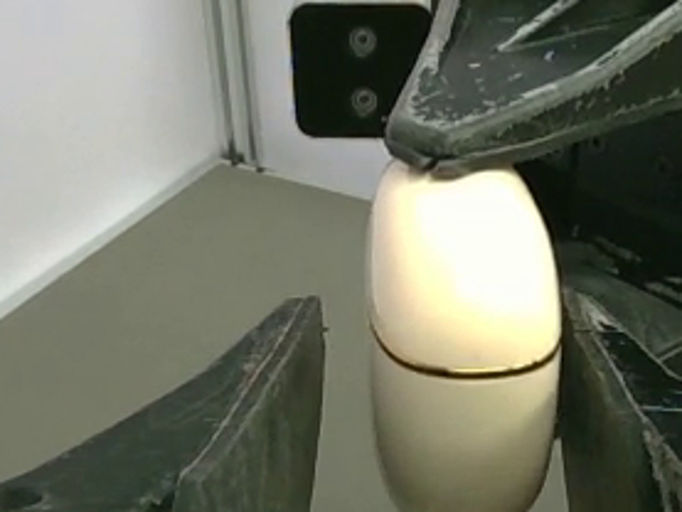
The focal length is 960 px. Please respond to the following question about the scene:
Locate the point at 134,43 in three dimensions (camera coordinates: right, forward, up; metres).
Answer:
(-0.172, 0.814, 0.179)

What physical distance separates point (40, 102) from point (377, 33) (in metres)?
0.539

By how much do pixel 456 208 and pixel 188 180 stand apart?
2.599 feet

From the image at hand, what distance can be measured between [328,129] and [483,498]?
17.7cm

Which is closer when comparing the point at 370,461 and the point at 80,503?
the point at 80,503

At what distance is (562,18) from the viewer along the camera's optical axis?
154 millimetres

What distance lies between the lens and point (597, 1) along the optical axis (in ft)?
0.518

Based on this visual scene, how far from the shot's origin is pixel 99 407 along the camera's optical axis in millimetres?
635

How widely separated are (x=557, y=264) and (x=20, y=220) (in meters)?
0.635

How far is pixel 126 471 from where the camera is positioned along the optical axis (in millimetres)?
86

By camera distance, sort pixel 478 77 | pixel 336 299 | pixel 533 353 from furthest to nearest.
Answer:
pixel 336 299 > pixel 478 77 > pixel 533 353

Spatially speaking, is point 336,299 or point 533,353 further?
point 336,299

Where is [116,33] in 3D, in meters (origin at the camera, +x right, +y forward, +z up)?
(-0.182, 0.794, 0.183)

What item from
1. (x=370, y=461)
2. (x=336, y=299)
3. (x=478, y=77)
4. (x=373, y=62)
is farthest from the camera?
(x=336, y=299)

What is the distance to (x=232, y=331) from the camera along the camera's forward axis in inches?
27.37

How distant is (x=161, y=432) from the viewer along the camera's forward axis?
0.096m

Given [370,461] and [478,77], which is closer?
[478,77]

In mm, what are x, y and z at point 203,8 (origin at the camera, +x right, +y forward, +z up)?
(-125, 880, 226)

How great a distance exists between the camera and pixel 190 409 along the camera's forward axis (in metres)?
0.102

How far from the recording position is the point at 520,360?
11.1 cm

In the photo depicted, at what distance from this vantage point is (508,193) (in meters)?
0.123

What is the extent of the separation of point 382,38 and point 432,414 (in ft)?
0.567
